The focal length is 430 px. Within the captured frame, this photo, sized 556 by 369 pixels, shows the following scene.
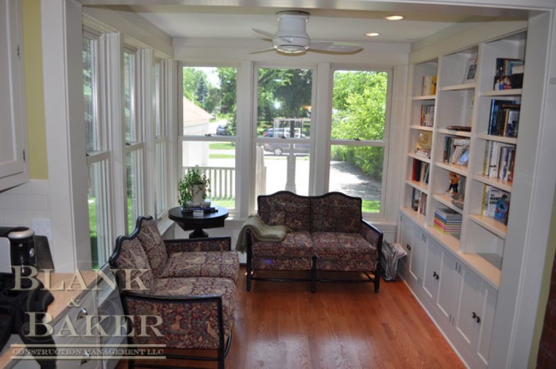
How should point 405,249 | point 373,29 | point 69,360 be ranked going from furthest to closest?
point 405,249, point 373,29, point 69,360

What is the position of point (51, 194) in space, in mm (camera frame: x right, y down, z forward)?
(-1270, 55, 2396)

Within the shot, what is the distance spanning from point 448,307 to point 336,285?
131 cm

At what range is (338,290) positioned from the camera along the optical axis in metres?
4.56

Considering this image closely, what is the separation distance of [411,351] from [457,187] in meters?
1.62

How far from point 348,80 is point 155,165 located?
8.04 ft

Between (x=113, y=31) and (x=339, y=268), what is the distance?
302 cm

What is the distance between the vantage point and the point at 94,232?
3.19m

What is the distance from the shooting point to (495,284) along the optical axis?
290cm

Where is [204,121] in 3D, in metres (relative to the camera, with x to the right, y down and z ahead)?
(-0.90, -0.77, 5.24)

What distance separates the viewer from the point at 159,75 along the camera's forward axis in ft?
15.4

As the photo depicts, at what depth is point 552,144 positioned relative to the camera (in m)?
2.35

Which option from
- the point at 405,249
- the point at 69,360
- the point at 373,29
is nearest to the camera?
the point at 69,360

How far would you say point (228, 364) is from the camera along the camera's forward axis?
3.19m

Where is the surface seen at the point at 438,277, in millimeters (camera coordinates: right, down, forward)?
(1473, 855, 3926)

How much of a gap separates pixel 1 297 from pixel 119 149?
168 cm

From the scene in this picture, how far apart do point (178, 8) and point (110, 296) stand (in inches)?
87.7

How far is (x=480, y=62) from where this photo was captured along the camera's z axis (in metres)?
3.32

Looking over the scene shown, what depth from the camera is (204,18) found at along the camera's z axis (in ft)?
12.3

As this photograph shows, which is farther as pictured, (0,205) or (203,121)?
(203,121)

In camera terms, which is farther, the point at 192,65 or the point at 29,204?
the point at 192,65

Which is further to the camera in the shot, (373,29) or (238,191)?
(238,191)

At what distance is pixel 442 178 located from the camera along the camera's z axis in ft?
14.0
